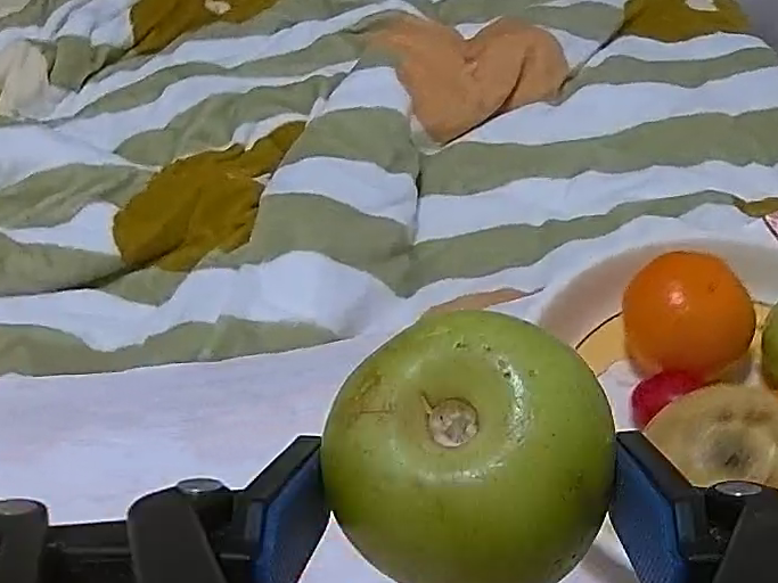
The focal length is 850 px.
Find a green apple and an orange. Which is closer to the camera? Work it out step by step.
Green apple: at (467, 451), depth ≈ 12.6 cm
Orange: at (688, 312), depth ≈ 34.7 cm
Compare the depths: 12.6 < 34.7
Closer to the camera: green apple
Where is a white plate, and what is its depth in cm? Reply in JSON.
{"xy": [581, 308], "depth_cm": 38.4}
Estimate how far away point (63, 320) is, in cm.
65.5
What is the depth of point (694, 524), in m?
0.11
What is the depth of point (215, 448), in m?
0.34
